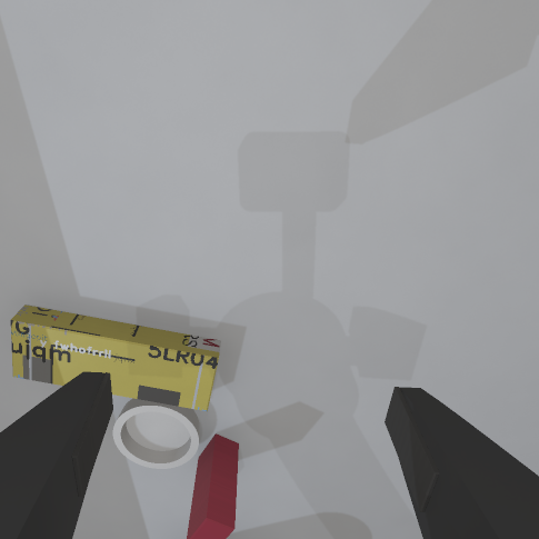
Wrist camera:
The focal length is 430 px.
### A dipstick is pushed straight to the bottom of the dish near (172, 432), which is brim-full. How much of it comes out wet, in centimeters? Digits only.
1

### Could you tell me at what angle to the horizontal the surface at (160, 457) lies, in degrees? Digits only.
83

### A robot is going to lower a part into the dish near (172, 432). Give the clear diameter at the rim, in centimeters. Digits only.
4

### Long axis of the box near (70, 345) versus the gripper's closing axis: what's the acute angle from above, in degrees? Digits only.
7

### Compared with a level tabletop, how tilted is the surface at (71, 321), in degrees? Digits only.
90

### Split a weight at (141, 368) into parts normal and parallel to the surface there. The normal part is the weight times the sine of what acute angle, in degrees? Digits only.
90

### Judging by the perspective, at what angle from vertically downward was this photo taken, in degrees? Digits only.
26

